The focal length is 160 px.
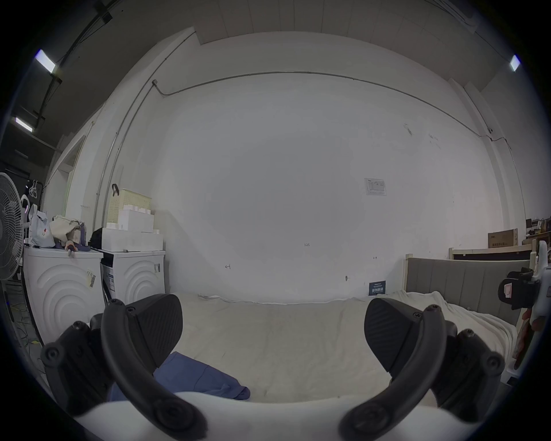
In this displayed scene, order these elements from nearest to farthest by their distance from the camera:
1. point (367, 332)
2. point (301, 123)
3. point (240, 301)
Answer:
point (367, 332) → point (240, 301) → point (301, 123)

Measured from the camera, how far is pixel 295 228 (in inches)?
50.82

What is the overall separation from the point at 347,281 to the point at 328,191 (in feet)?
2.525

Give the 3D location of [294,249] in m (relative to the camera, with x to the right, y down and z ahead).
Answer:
(0.143, 0.224, 1.266)

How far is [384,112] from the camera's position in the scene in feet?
4.660

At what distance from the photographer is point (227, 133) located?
4.864 feet

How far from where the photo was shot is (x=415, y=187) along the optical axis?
1267 millimetres

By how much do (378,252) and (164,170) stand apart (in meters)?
2.293

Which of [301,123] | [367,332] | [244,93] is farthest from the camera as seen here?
[244,93]

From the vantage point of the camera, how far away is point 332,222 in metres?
1.277

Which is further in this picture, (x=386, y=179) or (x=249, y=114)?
(x=249, y=114)

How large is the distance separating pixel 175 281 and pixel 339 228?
1.553 metres

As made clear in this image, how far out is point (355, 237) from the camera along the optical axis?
124.7 centimetres

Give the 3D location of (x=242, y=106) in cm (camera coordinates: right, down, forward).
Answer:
(-37.9, -129.8, 153.6)

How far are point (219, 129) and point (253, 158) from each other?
0.588m

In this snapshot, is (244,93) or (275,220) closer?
(275,220)

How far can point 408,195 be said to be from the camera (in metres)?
1.261

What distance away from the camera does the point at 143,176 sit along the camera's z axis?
4.874 feet

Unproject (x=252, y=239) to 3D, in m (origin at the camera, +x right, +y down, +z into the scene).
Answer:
(-0.188, 0.151, 1.299)

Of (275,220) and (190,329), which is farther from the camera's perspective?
(275,220)

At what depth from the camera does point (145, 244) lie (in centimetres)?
101.1

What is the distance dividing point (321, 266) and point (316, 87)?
2023 millimetres

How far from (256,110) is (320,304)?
195.7cm
